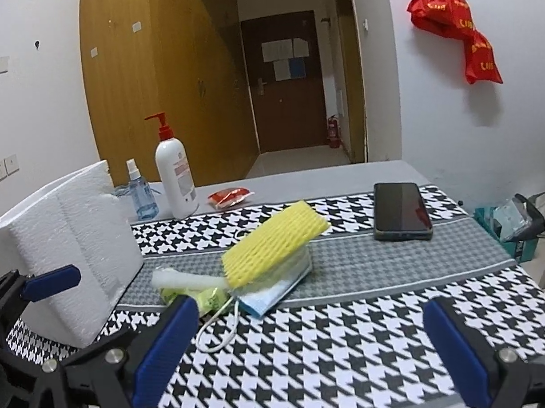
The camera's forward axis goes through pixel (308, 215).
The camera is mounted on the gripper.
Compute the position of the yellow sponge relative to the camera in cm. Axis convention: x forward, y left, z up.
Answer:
(27.0, 1.6, -0.7)
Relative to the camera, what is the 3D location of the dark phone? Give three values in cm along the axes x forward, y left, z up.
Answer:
(35.4, -12.5, 0.4)
